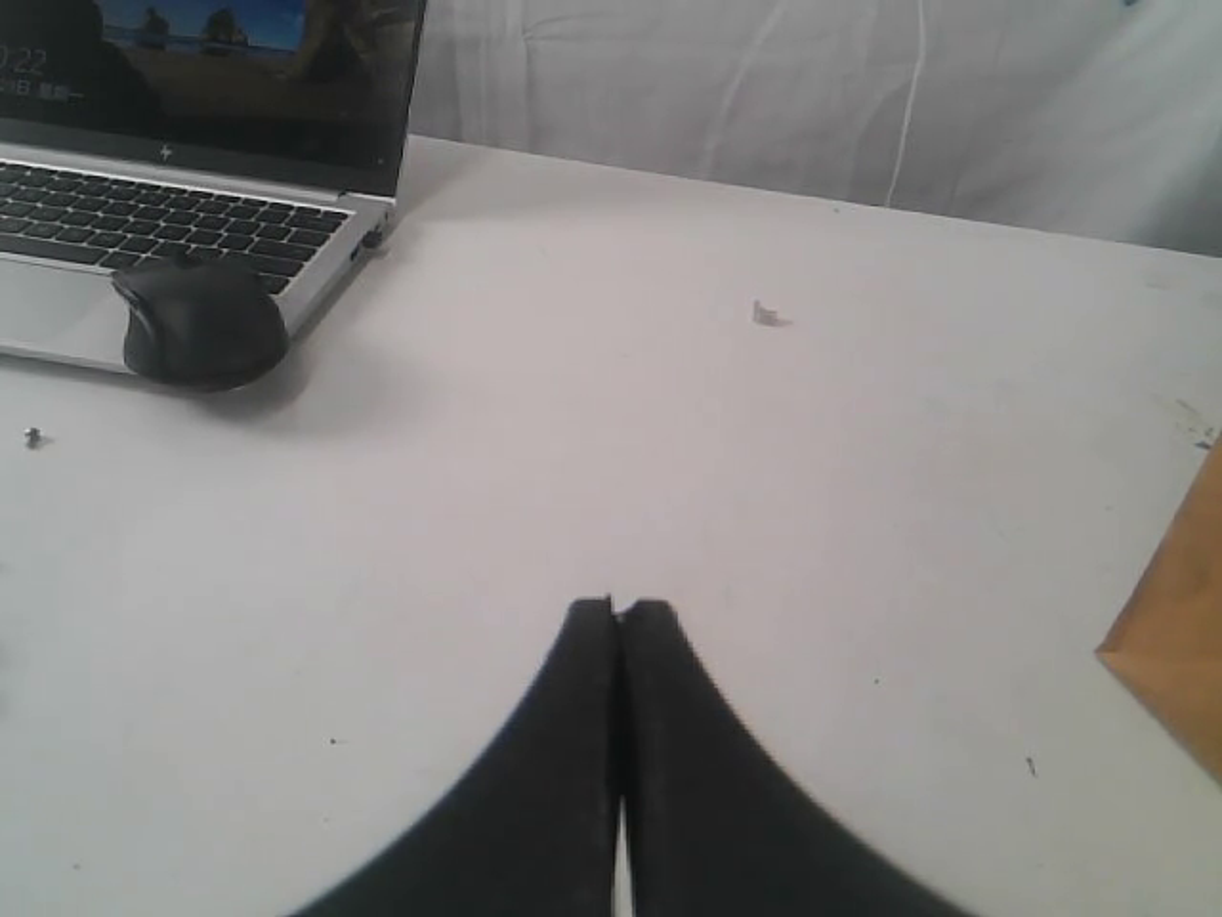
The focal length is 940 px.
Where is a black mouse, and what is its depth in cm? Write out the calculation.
Position in the image: (201, 321)
Edge pixels: (192, 260), (213, 390)
Span in the image = √((213 − 192)² + (390 − 260)²) = 132 px
True span ≈ 5.9 cm
Distance from the camera = focal length × true span / span in the image = 940 × 5.9 / 132 = 42.0 cm
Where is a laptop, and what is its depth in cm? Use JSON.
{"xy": [189, 191], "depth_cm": 55.3}
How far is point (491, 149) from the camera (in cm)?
71.3
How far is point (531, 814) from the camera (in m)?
0.07
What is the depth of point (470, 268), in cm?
55.3
